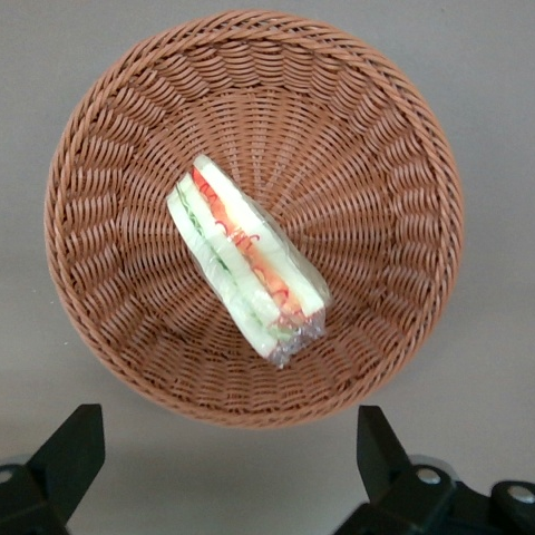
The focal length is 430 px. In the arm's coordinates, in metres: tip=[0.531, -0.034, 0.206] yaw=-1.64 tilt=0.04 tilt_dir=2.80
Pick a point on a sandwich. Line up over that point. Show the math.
Sandwich: pixel (246, 259)
Going straight down, the gripper lands at: (245, 336)
Offset right in the picture ~ 0.001 m
Offset up in the picture ~ 0.040 m
Picture right, in the arm's axes = (cos(yaw), sin(yaw)) = (cos(-1.64), sin(-1.64)) = (-0.069, -0.998)
Picture up, in the arm's axes = (-sin(yaw), cos(yaw)) = (0.998, -0.069)
Move = offset right * picture right + offset up * picture up = 0.001 * (-0.069, -0.998) + 0.040 * (0.998, -0.069) = (0.040, -0.004) m
Goal = tip + move = (0.531, -0.034) + (0.040, -0.004) = (0.571, -0.038) m
Distance to move = sqrt(0.040**2 + (-0.004)**2) = 0.040 m
Already lined up (within 0.02 m)? 0.040 >= 0.02, so no
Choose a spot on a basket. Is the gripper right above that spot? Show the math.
Basket: pixel (352, 190)
Going straight down, the gripper lands at: (245, 336)
Offset right in the picture ~ 0.079 m
Offset up in the picture ~ 0.078 m
Picture right, in the arm's axes = (cos(yaw), sin(yaw)) = (cos(-1.64), sin(-1.64)) = (-0.069, -0.998)
Picture up, in the arm's axes = (-sin(yaw), cos(yaw)) = (0.998, -0.069)
Move = offset right * picture right + offset up * picture up = 0.079 * (-0.069, -0.998) + 0.078 * (0.998, -0.069) = (0.072, -0.084) m
Goal = tip + move = (0.531, -0.034) + (0.072, -0.084) = (0.603, -0.118) m
Distance to move = sqrt(0.072**2 + (-0.084)**2) = 0.111 m
Lined up (within 0.02 m)? 0.111 >= 0.02, so no
